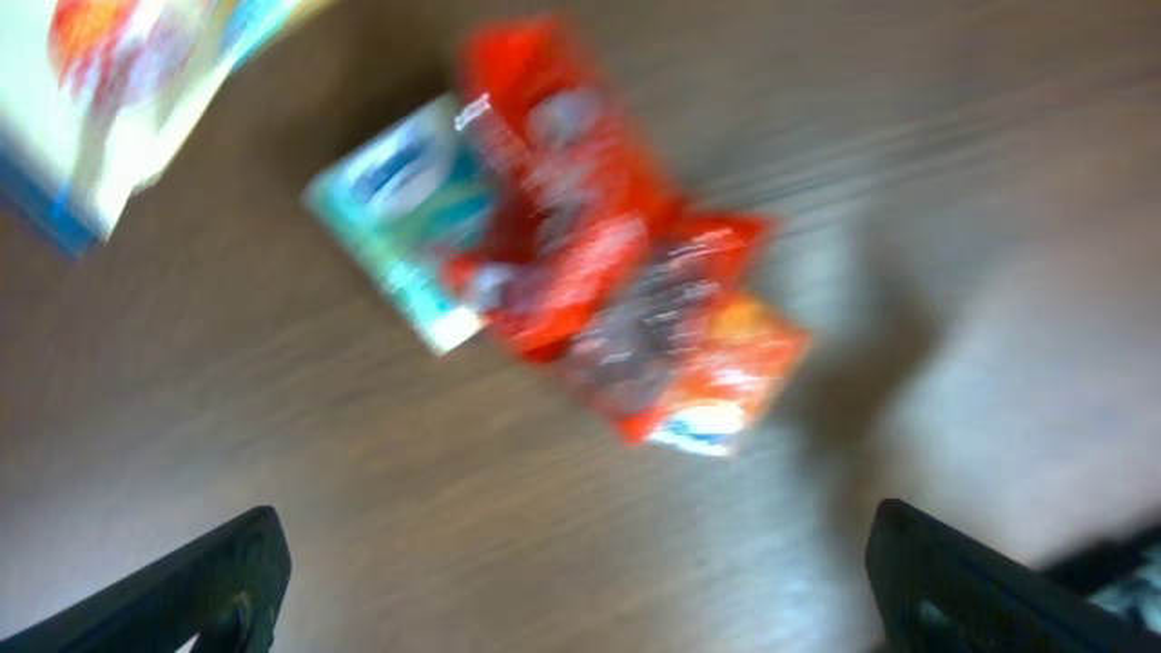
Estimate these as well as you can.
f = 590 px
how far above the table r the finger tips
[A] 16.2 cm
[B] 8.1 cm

[A] 16.2 cm

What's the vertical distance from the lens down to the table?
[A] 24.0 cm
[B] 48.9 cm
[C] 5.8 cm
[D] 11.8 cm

[A] 24.0 cm

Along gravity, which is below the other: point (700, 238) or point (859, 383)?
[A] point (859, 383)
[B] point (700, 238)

[A] point (859, 383)

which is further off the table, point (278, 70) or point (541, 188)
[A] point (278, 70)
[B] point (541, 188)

[B] point (541, 188)

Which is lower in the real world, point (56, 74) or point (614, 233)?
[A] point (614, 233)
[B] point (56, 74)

[B] point (56, 74)

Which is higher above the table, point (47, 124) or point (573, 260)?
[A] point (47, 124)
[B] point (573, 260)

[B] point (573, 260)

